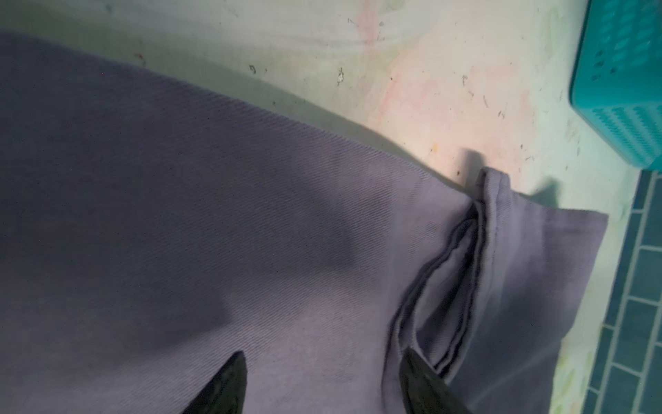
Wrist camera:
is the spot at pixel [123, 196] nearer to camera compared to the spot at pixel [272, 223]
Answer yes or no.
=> Yes
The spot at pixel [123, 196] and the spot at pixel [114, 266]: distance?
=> Around 24 millimeters.
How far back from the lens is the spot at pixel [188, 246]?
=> Estimated at 94 millimeters.
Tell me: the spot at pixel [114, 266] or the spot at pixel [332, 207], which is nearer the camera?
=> That's the spot at pixel [114, 266].
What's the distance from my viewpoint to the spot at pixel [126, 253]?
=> I'd estimate 85 millimeters.
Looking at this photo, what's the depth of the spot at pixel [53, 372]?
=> 81 millimeters, roughly.
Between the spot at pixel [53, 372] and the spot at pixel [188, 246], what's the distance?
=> Just about 58 millimeters.
